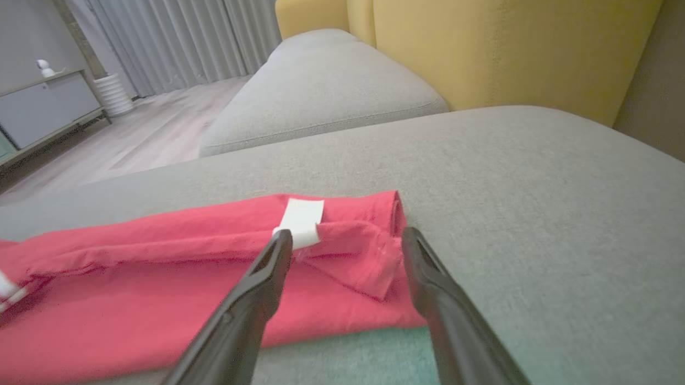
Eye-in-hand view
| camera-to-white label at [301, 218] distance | 18.0 cm |
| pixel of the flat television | No flat television in view |
